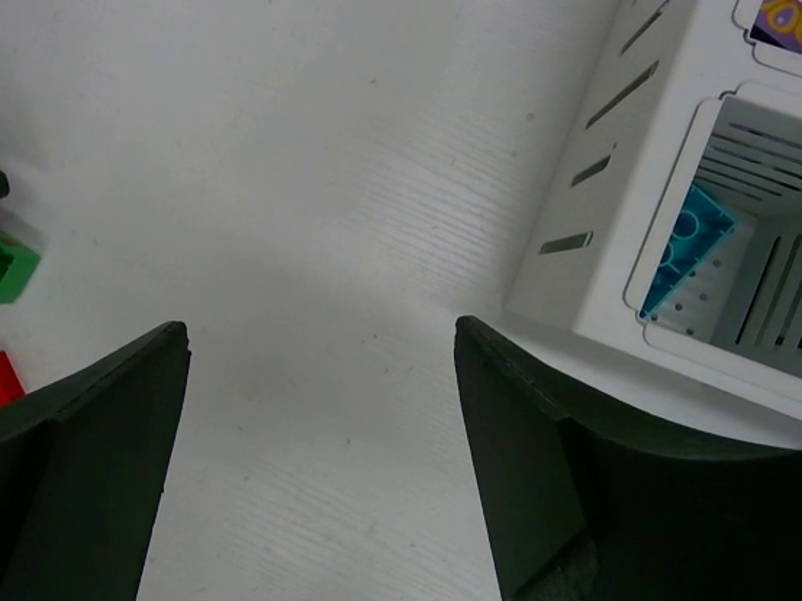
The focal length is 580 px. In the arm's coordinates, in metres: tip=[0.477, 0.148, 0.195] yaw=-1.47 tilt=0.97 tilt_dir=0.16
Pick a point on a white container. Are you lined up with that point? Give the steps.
White container: pixel (691, 100)
Spot straight below the gripper: (361, 321)
Gap right in the image ≈ 0.111 m
Gap up in the image ≈ 0.067 m
Image right, in the arm's axes = (cos(yaw), sin(yaw)) = (cos(-1.47), sin(-1.47)) = (0.101, -0.995)
Image up, in the arm's axes = (-sin(yaw), cos(yaw)) = (0.995, 0.101)
Move = gap right * image right + gap up * image up = 0.111 * (0.101, -0.995) + 0.067 * (0.995, 0.101) = (0.078, -0.104) m
Target = tip + move = (0.477, 0.148) + (0.078, -0.104) = (0.555, 0.044) m
Distance to move = sqrt(0.078^2 + (-0.104)^2) = 0.130 m
Lined up (within 0.02 m)? 0.130 >= 0.02, so no
